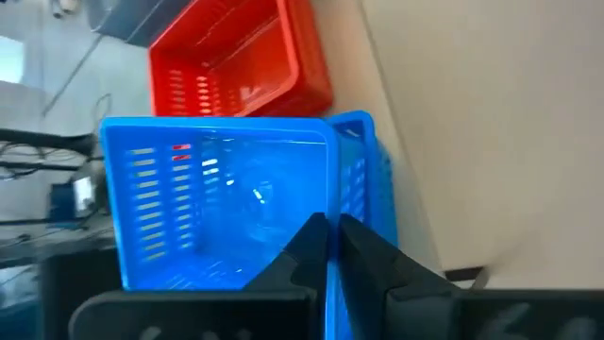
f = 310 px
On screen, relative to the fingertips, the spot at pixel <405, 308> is lower.
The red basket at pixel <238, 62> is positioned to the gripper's left.
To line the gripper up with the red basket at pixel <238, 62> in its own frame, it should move 73 mm to the left and 55 mm up.
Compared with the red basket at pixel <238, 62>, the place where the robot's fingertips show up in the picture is lower.
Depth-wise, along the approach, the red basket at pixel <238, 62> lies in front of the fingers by 206 mm.
